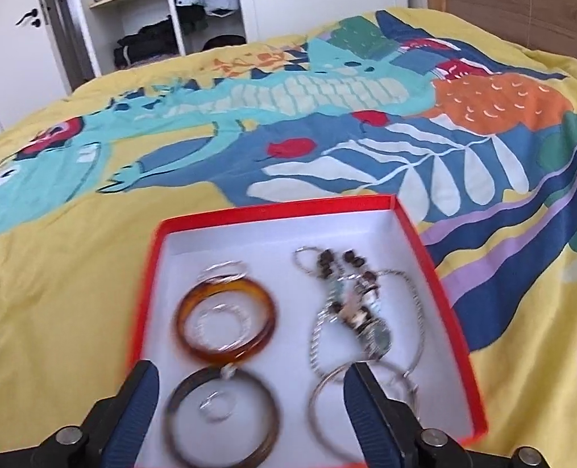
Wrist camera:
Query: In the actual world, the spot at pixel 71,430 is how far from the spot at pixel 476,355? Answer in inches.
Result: 9.3 in
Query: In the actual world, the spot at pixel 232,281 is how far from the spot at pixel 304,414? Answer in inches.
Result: 4.6 in
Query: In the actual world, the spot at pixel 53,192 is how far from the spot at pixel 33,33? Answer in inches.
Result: 62.2 in
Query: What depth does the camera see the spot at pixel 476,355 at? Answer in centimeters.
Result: 20.6 cm
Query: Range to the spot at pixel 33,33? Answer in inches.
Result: 48.5 in
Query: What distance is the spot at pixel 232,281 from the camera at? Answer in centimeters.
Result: 26.7 cm
